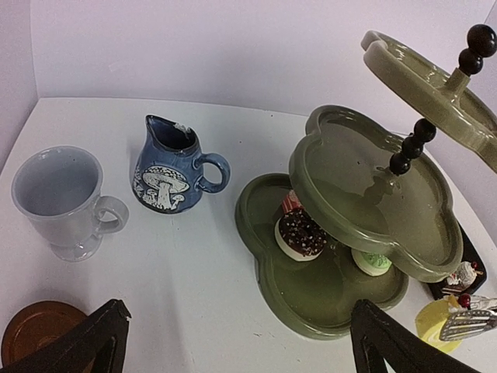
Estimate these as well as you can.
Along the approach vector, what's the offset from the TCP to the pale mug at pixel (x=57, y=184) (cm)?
13.6 cm
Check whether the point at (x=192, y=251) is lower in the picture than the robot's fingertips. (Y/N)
N
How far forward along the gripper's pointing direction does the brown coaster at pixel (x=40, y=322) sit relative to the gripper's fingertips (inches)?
1.4 in
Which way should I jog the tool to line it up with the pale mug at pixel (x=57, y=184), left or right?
Left
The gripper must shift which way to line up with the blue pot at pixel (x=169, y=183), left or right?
Left
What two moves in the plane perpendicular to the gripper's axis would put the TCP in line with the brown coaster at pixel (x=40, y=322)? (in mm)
Left 184 mm, down 102 mm
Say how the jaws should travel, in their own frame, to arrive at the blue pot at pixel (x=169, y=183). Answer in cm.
Left 8.0 cm, down 3.6 cm, forward 19.8 cm
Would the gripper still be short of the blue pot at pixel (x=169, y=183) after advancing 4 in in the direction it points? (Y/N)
Y
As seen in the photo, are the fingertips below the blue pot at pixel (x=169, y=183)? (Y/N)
Y
